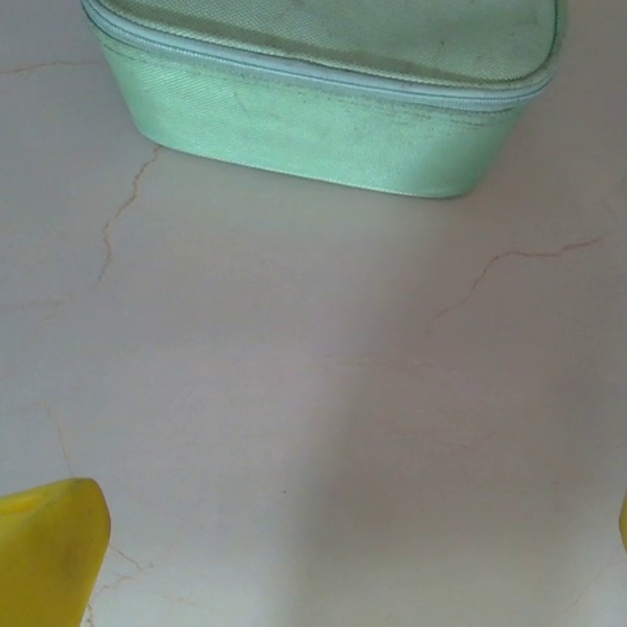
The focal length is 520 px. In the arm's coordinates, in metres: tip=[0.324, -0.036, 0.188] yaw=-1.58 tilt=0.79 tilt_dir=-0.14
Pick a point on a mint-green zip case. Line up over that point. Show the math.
Mint-green zip case: at (328, 92)
Going straight down, the gripper lands at: (317, 497)
Offset right in the picture ≈ -0.002 m
Offset up in the picture ≈ 0.173 m
Picture right, in the arm's axes = (cos(yaw), sin(yaw)) = (cos(-1.58), sin(-1.58)) = (-0.009, -1.000)
Picture up, in the arm's axes = (-sin(yaw), cos(yaw)) = (1.000, -0.009)
Move = offset right × picture right + offset up × picture up = -0.002 × (-0.009, -1.000) + 0.173 × (1.000, -0.009) = (0.173, 0.000) m
Target = tip + move = (0.324, -0.036) + (0.173, 0.000) = (0.497, -0.036) m
Length of the move = √(0.173² + 0.000²) = 0.173 m
Lined up already (within 0.02 m)? 0.173 ≥ 0.02, so no
